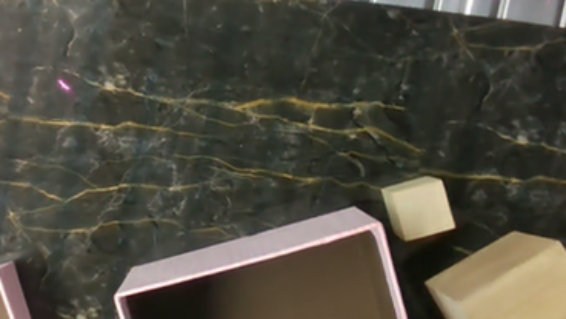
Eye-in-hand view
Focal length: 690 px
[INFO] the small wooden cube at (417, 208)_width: 1.3 inches
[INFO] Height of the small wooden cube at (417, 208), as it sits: 1.2 inches
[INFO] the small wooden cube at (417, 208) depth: 15.9 inches
